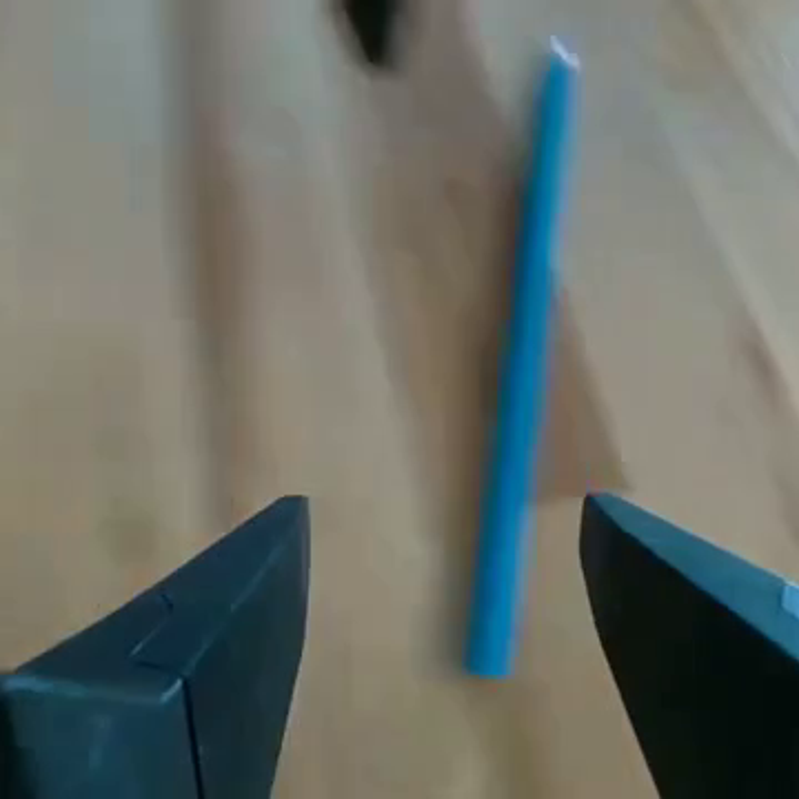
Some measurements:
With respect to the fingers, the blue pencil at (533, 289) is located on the right.
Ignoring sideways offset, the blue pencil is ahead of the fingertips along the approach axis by seventy-three millimetres.
